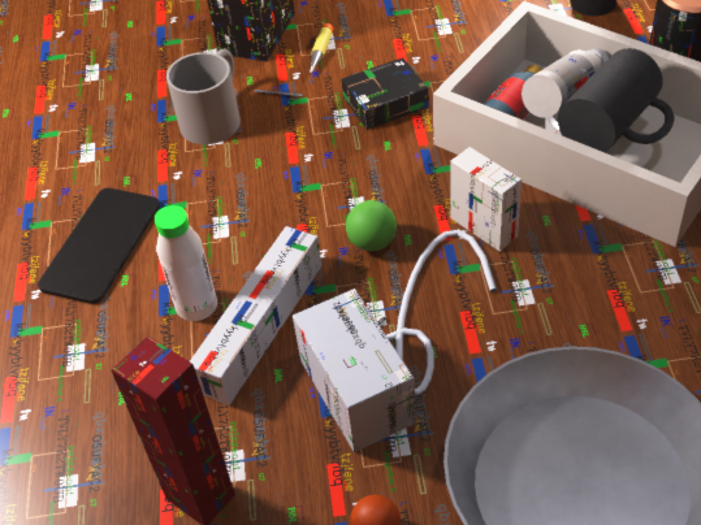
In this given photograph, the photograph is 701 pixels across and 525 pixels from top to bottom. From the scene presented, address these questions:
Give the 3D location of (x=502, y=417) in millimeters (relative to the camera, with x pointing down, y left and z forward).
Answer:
(143, -140, 963)

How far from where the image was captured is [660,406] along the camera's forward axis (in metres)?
0.941

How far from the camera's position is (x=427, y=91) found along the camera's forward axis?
124.4 cm

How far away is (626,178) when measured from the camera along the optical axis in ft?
3.509

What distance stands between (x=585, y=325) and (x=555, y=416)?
4.52 inches

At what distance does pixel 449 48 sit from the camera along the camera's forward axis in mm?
1335

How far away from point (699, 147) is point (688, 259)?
0.169m

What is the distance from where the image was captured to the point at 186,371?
0.786 meters

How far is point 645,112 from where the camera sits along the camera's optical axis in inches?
48.26

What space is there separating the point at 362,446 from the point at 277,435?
3.18 inches

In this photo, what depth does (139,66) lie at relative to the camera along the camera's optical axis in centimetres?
135.5

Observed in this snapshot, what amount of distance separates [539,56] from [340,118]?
25.8 cm

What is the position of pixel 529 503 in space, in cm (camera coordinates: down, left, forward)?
(20.9, -15.6, 90.6)

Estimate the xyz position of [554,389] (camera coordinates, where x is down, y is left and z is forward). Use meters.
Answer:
(0.118, -0.190, 0.973)

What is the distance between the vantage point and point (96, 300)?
1095 mm

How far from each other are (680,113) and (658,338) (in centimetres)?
32.6

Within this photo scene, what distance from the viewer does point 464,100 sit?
1.153 metres
